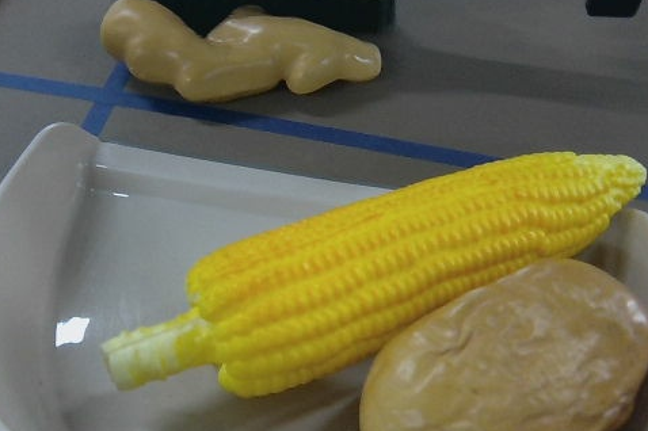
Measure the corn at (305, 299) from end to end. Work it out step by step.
Actual size ≈ 19.3 cm
Opposite edges: (107, 366), (638, 189)
Apparent size = √((638 − 107)² + (366 − 189)²) = 560 px
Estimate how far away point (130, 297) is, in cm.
23.6
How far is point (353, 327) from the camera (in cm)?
18.4
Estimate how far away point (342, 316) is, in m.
0.18
